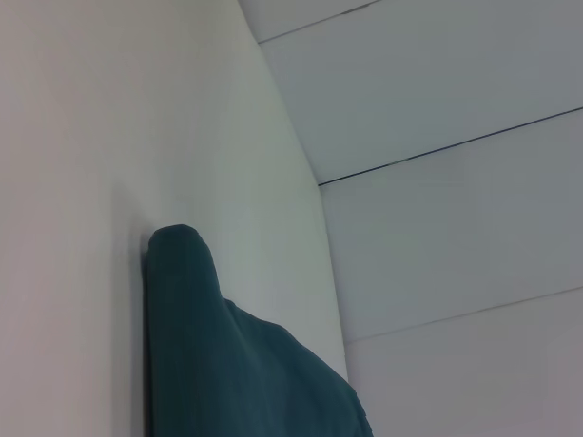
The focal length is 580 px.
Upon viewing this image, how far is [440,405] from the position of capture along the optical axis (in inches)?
34.46

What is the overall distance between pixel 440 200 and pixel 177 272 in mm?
827

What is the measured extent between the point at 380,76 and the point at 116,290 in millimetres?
805

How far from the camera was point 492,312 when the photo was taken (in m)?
0.922

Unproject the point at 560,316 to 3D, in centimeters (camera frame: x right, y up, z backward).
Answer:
(40.2, -14.7, -87.4)

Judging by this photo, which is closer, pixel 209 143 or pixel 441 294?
pixel 209 143

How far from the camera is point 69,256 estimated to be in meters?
0.278

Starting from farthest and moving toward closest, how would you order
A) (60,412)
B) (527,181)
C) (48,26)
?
(527,181) → (48,26) → (60,412)

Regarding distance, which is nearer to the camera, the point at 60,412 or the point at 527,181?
the point at 60,412

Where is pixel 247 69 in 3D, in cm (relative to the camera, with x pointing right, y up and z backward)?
(-6.2, 21.3, -83.1)

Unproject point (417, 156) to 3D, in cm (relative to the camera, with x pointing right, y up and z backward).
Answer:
(25.1, 12.5, -116.1)

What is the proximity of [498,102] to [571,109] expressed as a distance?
0.455 feet

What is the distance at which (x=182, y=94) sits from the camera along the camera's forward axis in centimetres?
51.4

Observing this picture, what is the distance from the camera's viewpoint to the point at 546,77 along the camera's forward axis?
3.403 ft

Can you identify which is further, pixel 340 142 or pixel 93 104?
pixel 340 142

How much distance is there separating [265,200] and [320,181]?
0.497 m

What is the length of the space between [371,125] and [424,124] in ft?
0.333

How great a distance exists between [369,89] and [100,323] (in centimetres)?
83.8

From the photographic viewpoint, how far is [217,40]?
69.9 centimetres

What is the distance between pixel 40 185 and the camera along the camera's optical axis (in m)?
0.271

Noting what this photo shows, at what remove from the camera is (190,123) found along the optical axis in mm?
515

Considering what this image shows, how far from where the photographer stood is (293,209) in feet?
2.892

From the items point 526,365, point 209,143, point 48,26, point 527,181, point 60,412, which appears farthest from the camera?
point 527,181
